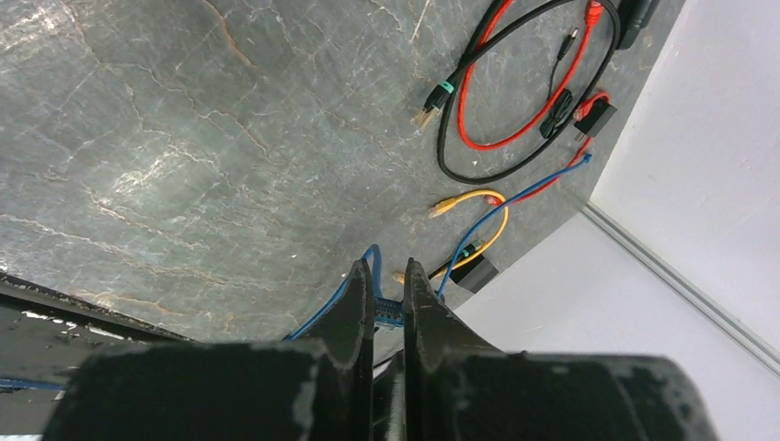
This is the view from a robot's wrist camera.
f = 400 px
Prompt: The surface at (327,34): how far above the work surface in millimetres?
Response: 0 mm

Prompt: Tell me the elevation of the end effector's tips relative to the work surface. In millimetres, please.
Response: 157 mm

